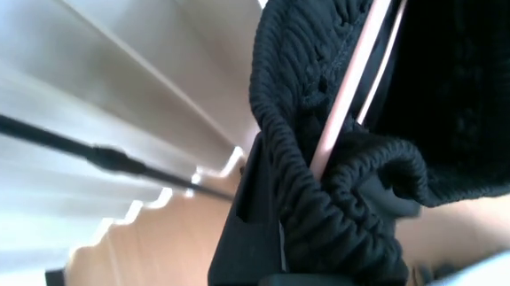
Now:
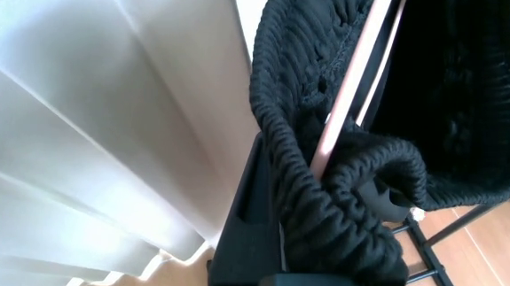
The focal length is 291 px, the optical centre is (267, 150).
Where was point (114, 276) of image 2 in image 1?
[167, 197]
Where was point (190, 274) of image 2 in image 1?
[230, 182]
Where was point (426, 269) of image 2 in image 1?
hidden
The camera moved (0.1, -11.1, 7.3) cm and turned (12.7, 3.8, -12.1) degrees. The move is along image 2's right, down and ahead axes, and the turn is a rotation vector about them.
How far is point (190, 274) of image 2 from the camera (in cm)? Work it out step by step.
Match in image 1: (230, 182)
Lens distortion: small
Corrected for the turn = (230, 182) rotated by (-12.7, -3.8, 12.1) degrees = (195, 239)
Shift in y = 239 - 274 = -35 px
Pixels from centre = 239 - 150 = 89 px
Depth = (focal length * move down - pixels from centre * move ahead) / shift = (291 * (-11.1) - 89 * 7.3) / (-35) = (-3230.1 - 649.7) / (-35) = -3879.8 / (-35) = 110.9 cm
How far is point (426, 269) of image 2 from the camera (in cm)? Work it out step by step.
Match in image 1: hidden, so can't triangulate
Depth ≈ 99.7 cm
